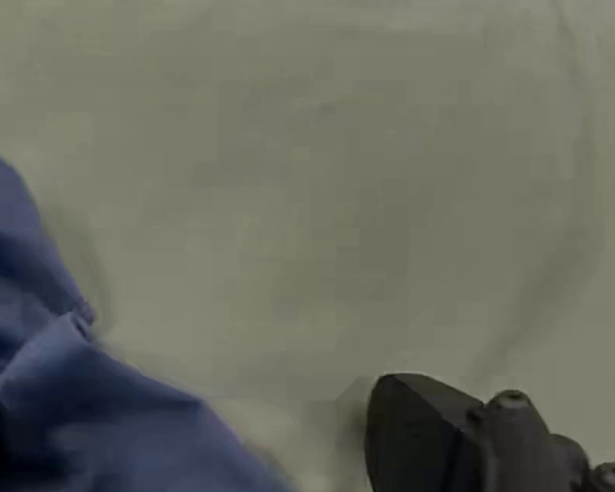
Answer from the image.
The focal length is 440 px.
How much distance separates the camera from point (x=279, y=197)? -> Around 13.1 centimeters.
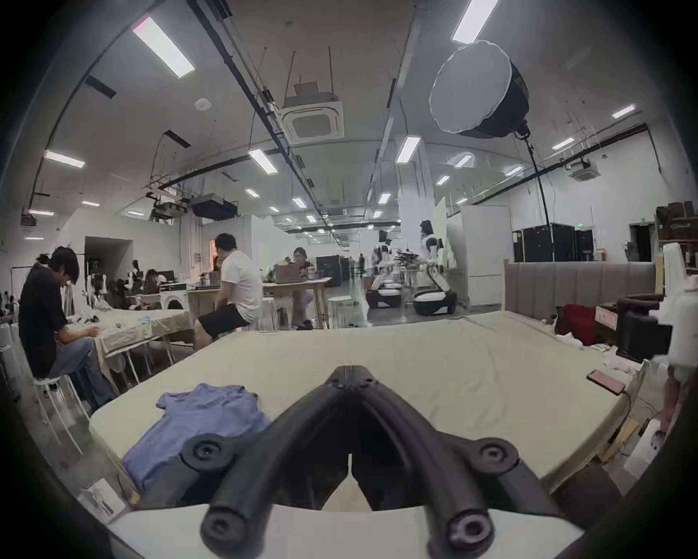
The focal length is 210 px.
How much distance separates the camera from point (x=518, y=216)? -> Around 577.6 centimeters.
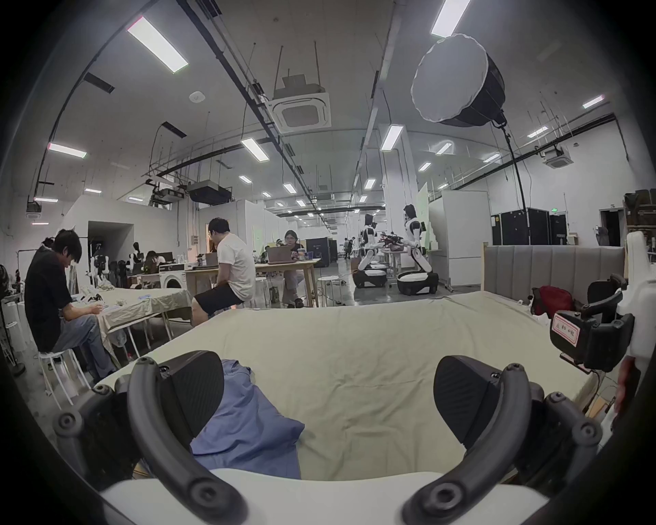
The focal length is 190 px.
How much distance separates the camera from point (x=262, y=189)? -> Around 789.7 centimeters.
